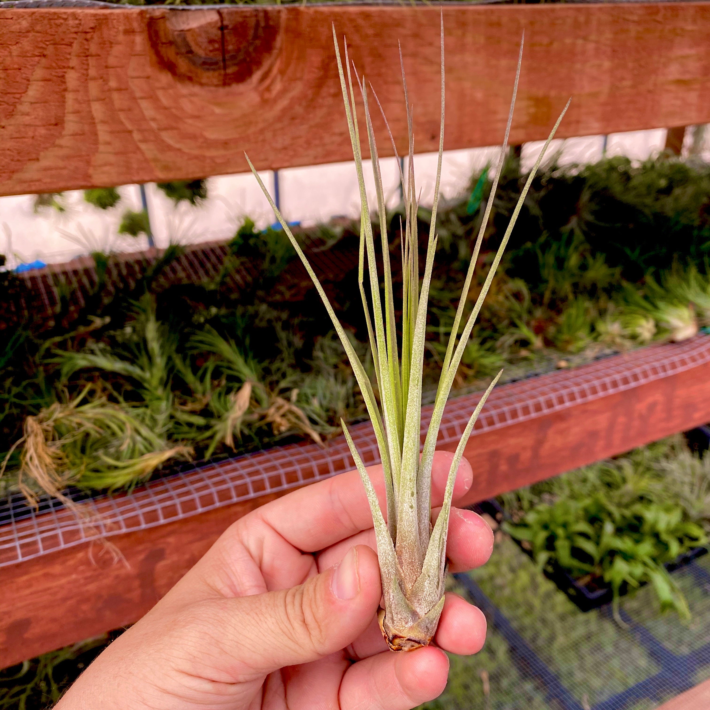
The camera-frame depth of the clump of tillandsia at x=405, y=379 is 0.274 m.
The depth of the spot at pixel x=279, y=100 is 0.328 m.
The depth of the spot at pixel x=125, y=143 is 0.311 m.
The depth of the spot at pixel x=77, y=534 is 0.355 m.
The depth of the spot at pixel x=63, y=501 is 0.375 m.
